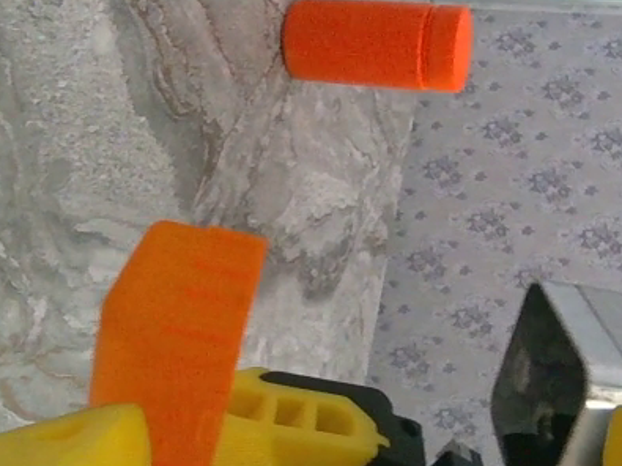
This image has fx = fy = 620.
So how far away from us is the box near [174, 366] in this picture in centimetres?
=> 9.7
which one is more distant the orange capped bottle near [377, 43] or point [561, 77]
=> point [561, 77]
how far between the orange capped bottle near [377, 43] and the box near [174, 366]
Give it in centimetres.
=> 29.7
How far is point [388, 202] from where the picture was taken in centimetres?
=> 65.2
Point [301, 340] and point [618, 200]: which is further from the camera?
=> point [618, 200]
